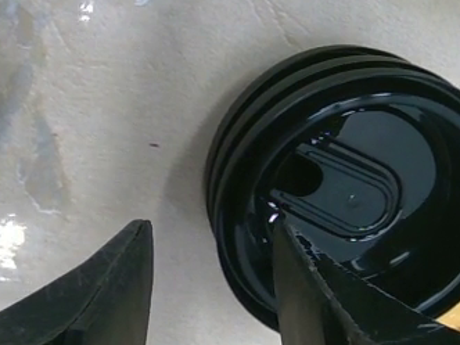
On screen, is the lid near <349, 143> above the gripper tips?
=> yes
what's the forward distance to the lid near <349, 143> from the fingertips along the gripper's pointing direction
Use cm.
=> approx. 3.0 centimetres
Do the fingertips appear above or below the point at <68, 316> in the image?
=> above
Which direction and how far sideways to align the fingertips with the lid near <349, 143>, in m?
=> 0.042 metres to the right
